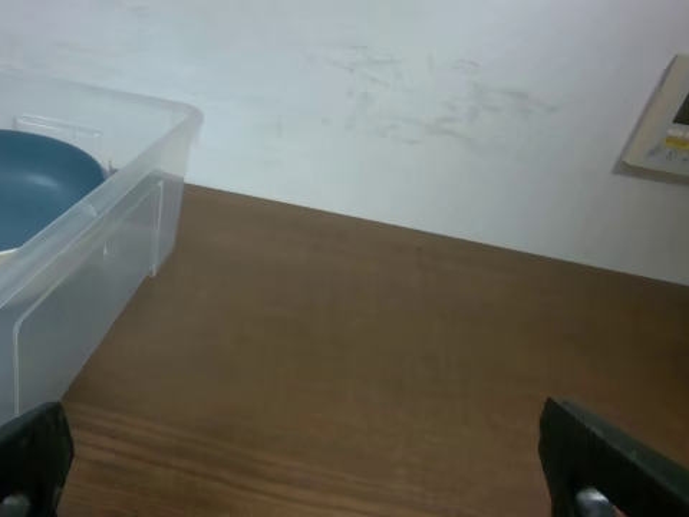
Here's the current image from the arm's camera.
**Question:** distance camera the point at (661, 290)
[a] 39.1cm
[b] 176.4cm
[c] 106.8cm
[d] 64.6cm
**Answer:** d

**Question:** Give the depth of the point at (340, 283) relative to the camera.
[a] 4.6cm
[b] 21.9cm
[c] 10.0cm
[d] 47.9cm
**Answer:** d

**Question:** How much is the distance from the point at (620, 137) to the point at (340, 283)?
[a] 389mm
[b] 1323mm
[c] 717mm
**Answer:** a

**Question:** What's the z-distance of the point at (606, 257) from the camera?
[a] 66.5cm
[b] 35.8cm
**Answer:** a

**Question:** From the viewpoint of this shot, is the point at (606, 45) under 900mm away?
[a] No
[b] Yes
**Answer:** b

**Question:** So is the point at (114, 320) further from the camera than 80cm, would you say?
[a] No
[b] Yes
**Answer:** a

